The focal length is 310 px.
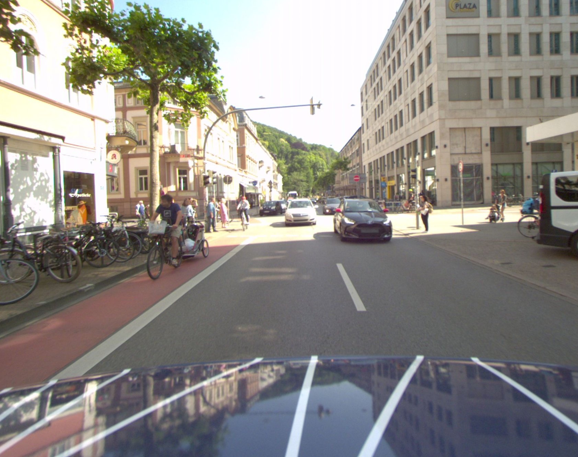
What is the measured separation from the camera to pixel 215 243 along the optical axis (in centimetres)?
1298

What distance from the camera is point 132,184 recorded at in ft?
98.1

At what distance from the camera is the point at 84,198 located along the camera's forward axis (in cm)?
1499

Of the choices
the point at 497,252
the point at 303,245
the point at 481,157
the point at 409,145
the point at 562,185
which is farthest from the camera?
the point at 409,145

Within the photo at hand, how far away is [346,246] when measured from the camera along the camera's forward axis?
10.6m

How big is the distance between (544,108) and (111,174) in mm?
37088

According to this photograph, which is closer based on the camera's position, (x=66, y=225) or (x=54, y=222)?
(x=54, y=222)

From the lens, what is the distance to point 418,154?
34.8 meters

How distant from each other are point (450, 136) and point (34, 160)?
101ft

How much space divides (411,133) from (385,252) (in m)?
32.3

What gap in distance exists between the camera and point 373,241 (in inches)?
453

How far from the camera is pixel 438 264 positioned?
7532 mm

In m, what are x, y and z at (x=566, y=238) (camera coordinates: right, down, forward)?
(5.90, 0.23, 6.17)

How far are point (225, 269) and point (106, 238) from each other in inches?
114

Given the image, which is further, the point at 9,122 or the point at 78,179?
the point at 78,179

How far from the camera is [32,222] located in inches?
497

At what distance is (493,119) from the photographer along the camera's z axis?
28.2 metres

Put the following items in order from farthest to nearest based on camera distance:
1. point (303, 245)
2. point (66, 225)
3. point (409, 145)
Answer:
1. point (409, 145)
2. point (66, 225)
3. point (303, 245)

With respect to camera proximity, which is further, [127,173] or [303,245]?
[127,173]

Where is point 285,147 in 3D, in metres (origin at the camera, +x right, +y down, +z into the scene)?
(-0.28, -12.65, 47.61)

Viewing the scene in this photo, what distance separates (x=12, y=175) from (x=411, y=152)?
123 ft

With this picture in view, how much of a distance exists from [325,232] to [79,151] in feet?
38.2

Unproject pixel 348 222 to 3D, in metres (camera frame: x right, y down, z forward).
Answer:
(2.22, -0.24, 11.16)
